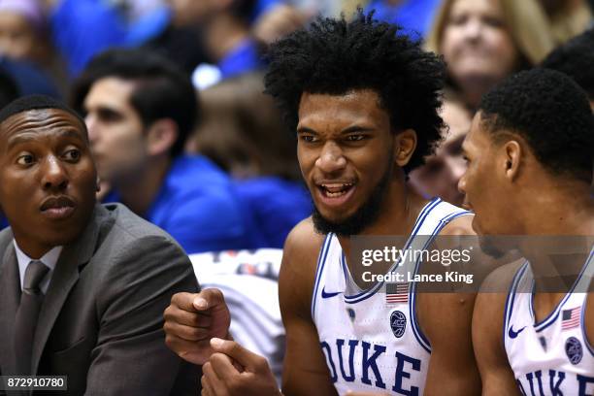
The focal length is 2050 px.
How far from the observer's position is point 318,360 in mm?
7488

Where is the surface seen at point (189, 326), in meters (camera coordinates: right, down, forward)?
(-0.35, 0.42, 6.62)

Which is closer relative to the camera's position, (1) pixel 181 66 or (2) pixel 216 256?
(2) pixel 216 256

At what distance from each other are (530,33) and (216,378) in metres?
5.13

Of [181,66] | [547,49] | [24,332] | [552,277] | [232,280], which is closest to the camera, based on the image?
[552,277]

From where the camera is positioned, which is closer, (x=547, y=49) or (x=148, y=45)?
(x=547, y=49)

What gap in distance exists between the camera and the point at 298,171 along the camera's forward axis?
1187cm

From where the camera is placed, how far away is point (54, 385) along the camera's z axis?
7.17 metres

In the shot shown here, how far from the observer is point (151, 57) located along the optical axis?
11.7 m

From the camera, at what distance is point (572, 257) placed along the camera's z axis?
6065 mm

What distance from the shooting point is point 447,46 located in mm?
11564

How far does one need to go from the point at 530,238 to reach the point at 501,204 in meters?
0.15

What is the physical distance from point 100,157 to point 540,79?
484cm

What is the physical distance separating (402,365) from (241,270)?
204cm

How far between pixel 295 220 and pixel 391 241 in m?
4.58

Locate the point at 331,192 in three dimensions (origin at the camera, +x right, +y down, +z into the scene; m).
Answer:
(0.12, -0.02, 6.86)

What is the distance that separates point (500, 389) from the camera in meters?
6.28

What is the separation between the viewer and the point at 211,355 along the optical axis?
21.7 ft

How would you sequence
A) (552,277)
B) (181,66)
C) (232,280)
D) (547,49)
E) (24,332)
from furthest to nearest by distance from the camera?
(181,66) → (547,49) → (232,280) → (24,332) → (552,277)

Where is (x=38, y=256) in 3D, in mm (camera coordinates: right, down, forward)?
(-949, 215, 7518)

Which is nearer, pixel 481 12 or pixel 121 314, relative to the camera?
pixel 121 314

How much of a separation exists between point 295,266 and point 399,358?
0.85 m

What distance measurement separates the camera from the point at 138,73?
37.5 ft
